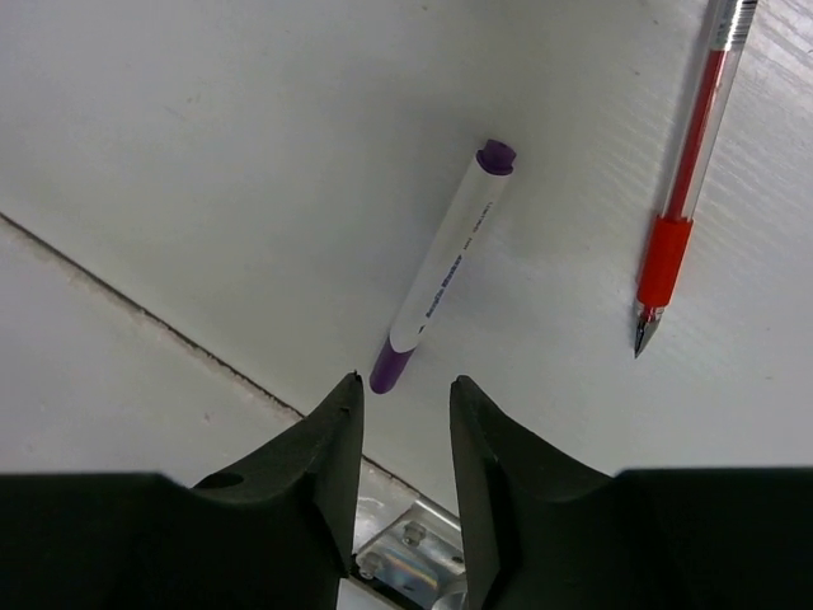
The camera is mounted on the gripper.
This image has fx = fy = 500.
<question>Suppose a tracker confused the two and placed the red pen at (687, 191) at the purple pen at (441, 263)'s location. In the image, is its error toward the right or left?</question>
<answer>Left</answer>
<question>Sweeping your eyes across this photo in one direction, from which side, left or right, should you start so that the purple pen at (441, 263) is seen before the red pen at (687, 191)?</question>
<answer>Left</answer>
